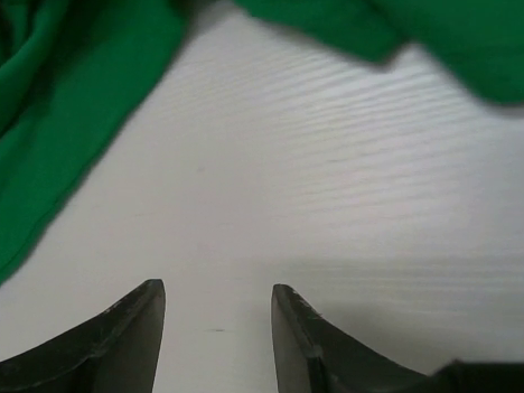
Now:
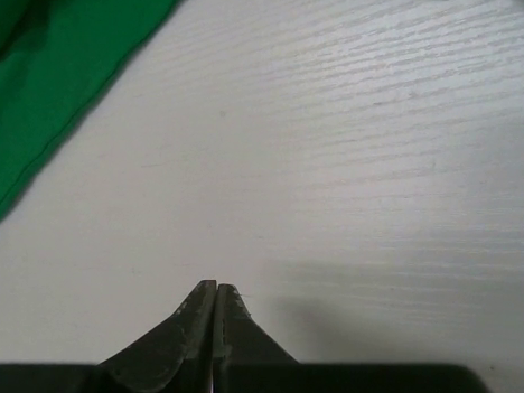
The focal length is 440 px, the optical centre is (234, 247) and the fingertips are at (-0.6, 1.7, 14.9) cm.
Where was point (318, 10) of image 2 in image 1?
[277, 81]
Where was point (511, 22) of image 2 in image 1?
[435, 94]
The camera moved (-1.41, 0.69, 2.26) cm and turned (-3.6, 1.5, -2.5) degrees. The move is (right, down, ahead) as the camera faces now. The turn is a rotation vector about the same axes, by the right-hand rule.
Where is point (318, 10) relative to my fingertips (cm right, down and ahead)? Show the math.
Same point in image 1: (277, 81)
Lens distortion: small
With the camera's turn undone = (277, 81) rotated by (3.6, -1.5, 2.5) degrees = (274, 51)
Shift in x = 274 - 318 = -44 px
Pixels from centre = 274 - 234 = 40 px
Depth = (focal length * move right - pixels from centre * move ahead) / shift = (440 * (-1.41) - 40 * 2.26) / (-44) = (-620.4 - 90.4) / (-44) = -710.8 / (-44) = 16.2 cm
Right of the camera = (x - centre x) * depth / focal length = (318 - 234) * 16.2 / 440 = 3.1 cm
Down from the camera = (y - centre y) * depth / focal length = (10 - 247) * 16.2 / 440 = -8.7 cm
Offset = (right, down, depth) - fingertips = (3.1, -8.7, 16.2) - (-0.6, 1.7, 14.9) = (3.7, -10.4, 1.3) cm
Between the fingers? no
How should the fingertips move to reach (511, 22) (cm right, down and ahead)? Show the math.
Same point in image 1: (435, 94)
Lens distortion: small
With the camera's turn undone = (435, 94) rotated by (3.6, -1.5, 2.5) degrees = (433, 73)
Shift in x = 433 - 511 = -78 px
Pixels from centre = 433 - 234 = 199 px
Depth = (focal length * move right - pixels from centre * move ahead) / shift = (440 * (-1.41) - 199 * 2.26) / (-78) = (-620.4 - 449.74) / (-78) = -1070.14 / (-78) = 13.7 cm
Right of the camera = (x - centre x) * depth / focal length = (511 - 234) * 13.7 / 440 = 8.6 cm
Down from the camera = (y - centre y) * depth / focal length = (22 - 247) * 13.7 / 440 = -7.0 cm
Offset = (right, down, depth) - fingertips = (8.6, -7.0, 13.7) - (-0.6, 1.7, 14.9) = (9.2, -8.7, -1.2) cm
Between the fingers? no
